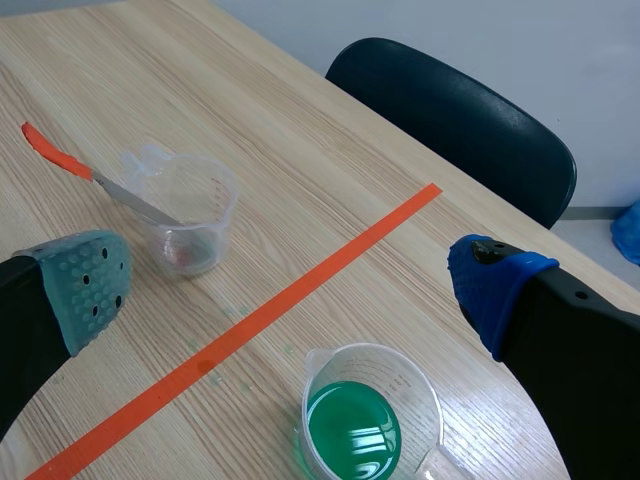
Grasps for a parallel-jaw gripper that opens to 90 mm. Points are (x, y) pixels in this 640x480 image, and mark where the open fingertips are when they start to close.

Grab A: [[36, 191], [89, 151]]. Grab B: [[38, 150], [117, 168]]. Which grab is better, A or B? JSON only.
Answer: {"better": "A", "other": "off_balance"}

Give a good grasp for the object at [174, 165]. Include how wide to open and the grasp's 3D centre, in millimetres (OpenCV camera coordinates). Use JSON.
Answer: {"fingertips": [[123, 185], [176, 200]], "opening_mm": 52, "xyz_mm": [-165, -42, 365]}

